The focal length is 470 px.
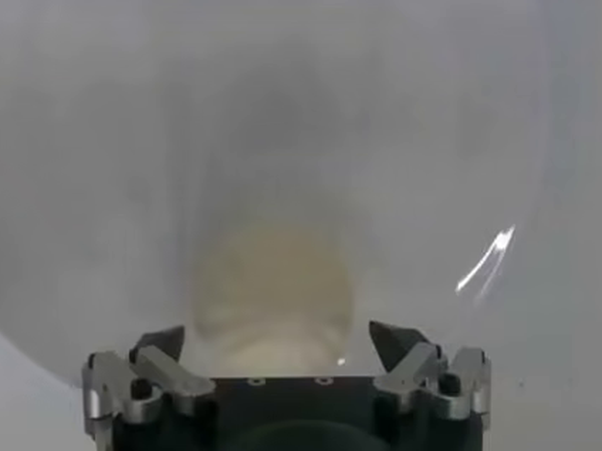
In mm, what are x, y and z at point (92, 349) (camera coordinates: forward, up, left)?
(216, -60, 100)

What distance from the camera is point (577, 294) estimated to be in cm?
33.4

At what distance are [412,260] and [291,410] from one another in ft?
0.477

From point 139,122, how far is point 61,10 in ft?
0.188

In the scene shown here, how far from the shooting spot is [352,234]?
0.849 feet

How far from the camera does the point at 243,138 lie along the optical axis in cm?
23.2

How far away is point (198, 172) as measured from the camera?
0.226 meters

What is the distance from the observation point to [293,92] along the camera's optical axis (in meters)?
0.239

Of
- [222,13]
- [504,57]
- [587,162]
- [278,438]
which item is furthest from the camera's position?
[587,162]

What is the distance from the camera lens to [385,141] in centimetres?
25.9

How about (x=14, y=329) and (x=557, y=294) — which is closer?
(x=14, y=329)

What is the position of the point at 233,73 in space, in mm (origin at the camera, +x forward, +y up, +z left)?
(227, 75, 33)

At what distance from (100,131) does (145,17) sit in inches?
2.22

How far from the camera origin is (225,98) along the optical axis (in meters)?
0.227

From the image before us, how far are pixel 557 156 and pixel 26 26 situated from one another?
0.998 feet

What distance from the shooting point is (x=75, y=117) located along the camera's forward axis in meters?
0.202

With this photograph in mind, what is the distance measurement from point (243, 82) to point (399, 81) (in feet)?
0.283

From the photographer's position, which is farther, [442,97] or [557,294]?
[557,294]

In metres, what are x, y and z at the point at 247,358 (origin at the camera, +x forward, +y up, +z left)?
(0.244, -0.070, 0.028)

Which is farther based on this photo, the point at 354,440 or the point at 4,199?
the point at 4,199

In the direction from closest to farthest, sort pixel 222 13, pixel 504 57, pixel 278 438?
pixel 278 438 → pixel 222 13 → pixel 504 57

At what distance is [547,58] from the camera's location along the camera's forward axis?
0.299 m

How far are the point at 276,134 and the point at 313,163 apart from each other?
0.025 m
